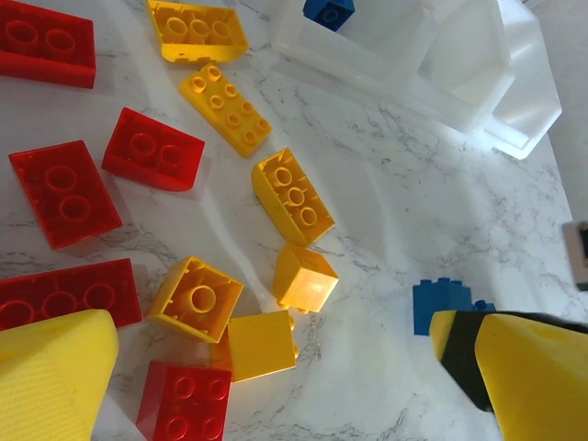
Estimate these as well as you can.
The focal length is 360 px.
If I crop the image to keep only what lies left of the gripper, will the long red lego at (148, 152) still be in the crop? Answer: yes
If a scanner moves across this frame right to left, which of the long red lego at (148, 152) or the blue lego at (446, 294) gets scanned earlier? Answer: the blue lego
Which side of the image, left or right, is nearer to the blue lego at (446, 294)? Answer: right
Which direction, left or right, in the camera's frame, would you tell someone to slide the gripper so it sits level with the yellow lego at (207, 89) side to side? Answer: left
